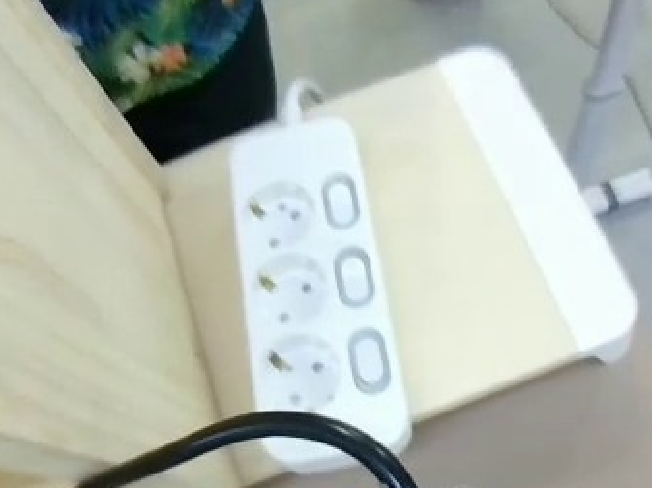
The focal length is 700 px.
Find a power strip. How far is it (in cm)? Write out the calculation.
Location: (318, 291)
Opposite edges: (242, 303), (383, 280)
Size in pixels = √((383 - 242)² + (303 - 280)²) = 143 px
Real size ≈ 7.2 cm
Depth = focal length · real size / size in pixels = 700 · 7.2 / 143 = 35.2 cm
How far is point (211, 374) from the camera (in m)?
0.38
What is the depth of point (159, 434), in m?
0.26
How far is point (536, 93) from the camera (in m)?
1.53
